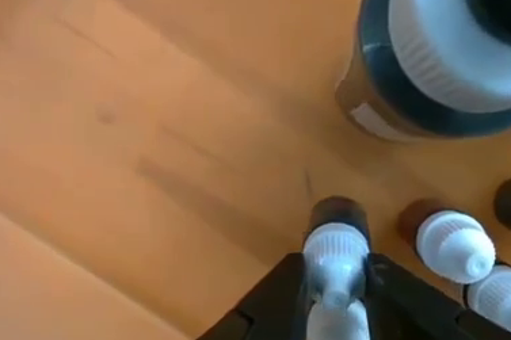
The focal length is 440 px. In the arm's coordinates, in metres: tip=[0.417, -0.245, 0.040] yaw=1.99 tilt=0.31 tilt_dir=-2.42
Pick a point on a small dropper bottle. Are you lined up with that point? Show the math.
Small dropper bottle: pixel (334, 251)
Where the gripper would land: (339, 268)
Offset right in the picture ≈ -0.001 m
Offset up in the picture ≈ 0.005 m
Picture right, in the arm's axes = (cos(yaw), sin(yaw)) = (cos(1.99), sin(1.99)) = (-0.407, 0.913)
Picture up, in the arm's axes = (-sin(yaw), cos(yaw)) = (-0.913, -0.407)
Move = offset right * picture right + offset up * picture up = -0.001 * (-0.407, 0.913) + 0.005 * (-0.913, -0.407) = (-0.004, -0.003) m
Target = tip + move = (0.417, -0.245) + (-0.004, -0.003) = (0.413, -0.248) m
Distance to move = sqrt((-0.004)^2 + (-0.003)^2) = 0.005 m
Lined up (within 0.02 m)? 0.005 < 0.02, so yes
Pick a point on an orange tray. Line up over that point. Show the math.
Orange tray: pixel (31, 111)
Where the gripper would land: (339, 268)
Offset right in the picture ≈ -0.106 m
Offset up in the picture ≈ 0.044 m
Picture right, in the arm's axes = (cos(yaw), sin(yaw)) = (cos(1.99), sin(1.99)) = (-0.407, 0.913)
Picture up, in the arm's axes = (-sin(yaw), cos(yaw)) = (-0.913, -0.407)
Move = offset right * picture right + offset up * picture up = -0.106 * (-0.407, 0.913) + 0.044 * (-0.913, -0.407) = (0.003, -0.115) m
Target = tip + move = (0.417, -0.245) + (0.003, -0.115) = (0.420, -0.360) m
Distance to move = sqrt(0.003^2 + (-0.115)^2) = 0.115 m
Already lined up (within 0.02 m)? 0.115 >= 0.02, so no
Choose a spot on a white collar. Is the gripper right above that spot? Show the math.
White collar: pixel (453, 57)
Where the gripper would land: (339, 268)
Offset right in the picture ≈ 0.014 m
Offset up in the picture ≈ 0.039 m
Picture right, in the arm's axes = (cos(yaw), sin(yaw)) = (cos(1.99), sin(1.99)) = (-0.407, 0.913)
Picture up, in the arm's axes = (-sin(yaw), cos(yaw)) = (-0.913, -0.407)
Move = offset right * picture right + offset up * picture up = 0.014 * (-0.407, 0.913) + 0.039 * (-0.913, -0.407) = (-0.041, -0.003) m
Target = tip + move = (0.417, -0.245) + (-0.041, -0.003) = (0.376, -0.248) m
Distance to move = sqrt((-0.041)^2 + (-0.003)^2) = 0.041 m
Lined up (within 0.02 m)? 0.041 >= 0.02, so no
